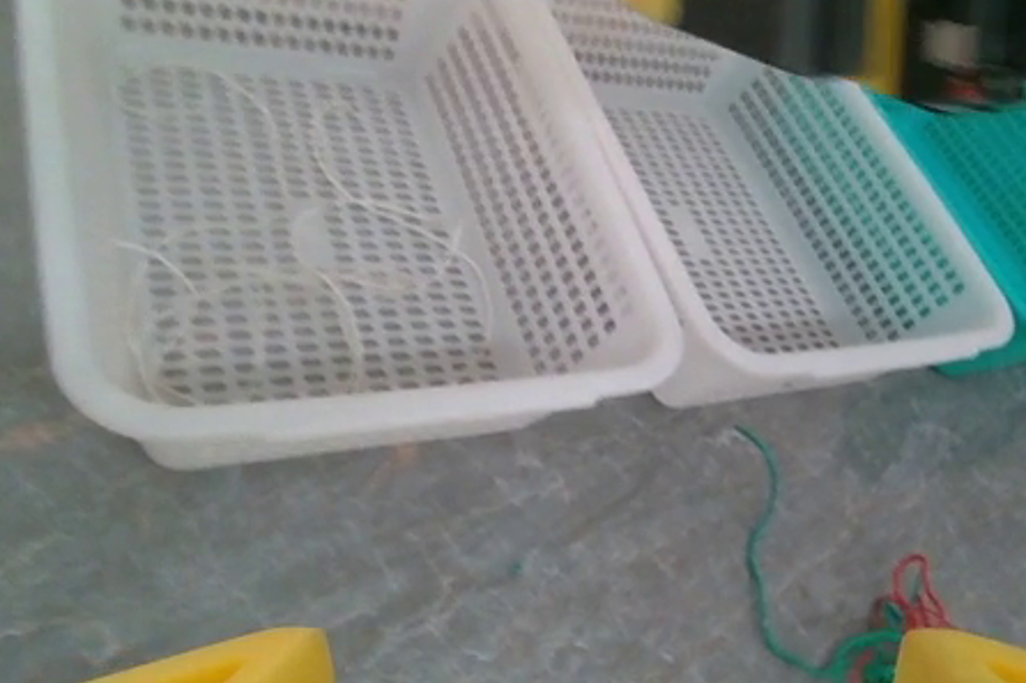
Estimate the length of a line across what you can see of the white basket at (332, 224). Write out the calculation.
Real size ≈ 27.1 cm
Edge pixels: (31, 170), (584, 107)
Apparent size = √((584 - 31)² + (170 - 107)²) = 557 px
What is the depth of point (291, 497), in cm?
41.7
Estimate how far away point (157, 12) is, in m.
0.519
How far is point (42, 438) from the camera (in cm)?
38.4
